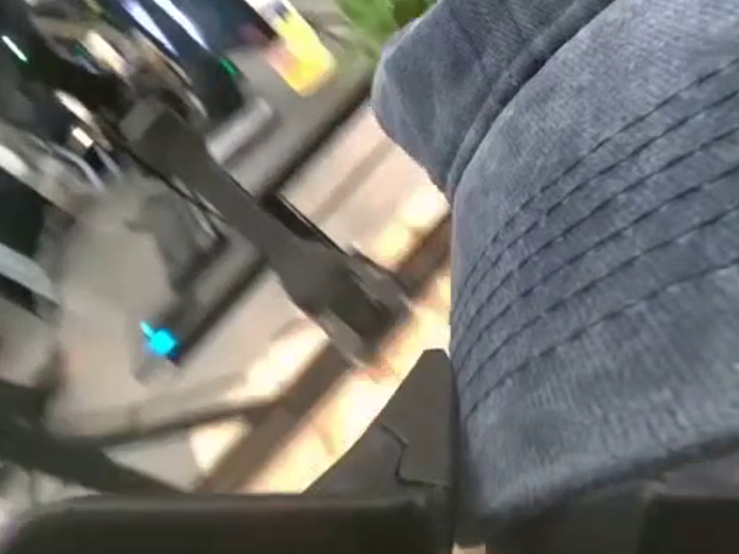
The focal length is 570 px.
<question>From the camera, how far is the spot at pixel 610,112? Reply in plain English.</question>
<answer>The picture puts the spot at pixel 610,112 at a depth of 7.6 cm.</answer>
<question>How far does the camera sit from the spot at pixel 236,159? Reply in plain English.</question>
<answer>The camera depth at the spot at pixel 236,159 is 118.2 cm.</answer>
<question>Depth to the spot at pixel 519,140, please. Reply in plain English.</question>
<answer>The distance from the camera to the spot at pixel 519,140 is 8.9 cm.</answer>
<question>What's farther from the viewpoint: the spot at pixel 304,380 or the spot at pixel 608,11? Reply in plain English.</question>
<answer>Checking the spot at pixel 304,380 against the spot at pixel 608,11, the farther from the camera turns out to be the spot at pixel 304,380.</answer>
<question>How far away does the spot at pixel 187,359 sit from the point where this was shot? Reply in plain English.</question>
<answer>The distance from the camera to the spot at pixel 187,359 is 112.3 cm.</answer>
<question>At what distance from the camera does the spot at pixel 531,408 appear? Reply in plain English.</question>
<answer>The depth of the spot at pixel 531,408 is 6.7 cm.</answer>
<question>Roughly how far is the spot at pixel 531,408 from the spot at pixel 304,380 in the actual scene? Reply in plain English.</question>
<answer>The spot at pixel 531,408 and the spot at pixel 304,380 are 78.7 cm apart.</answer>
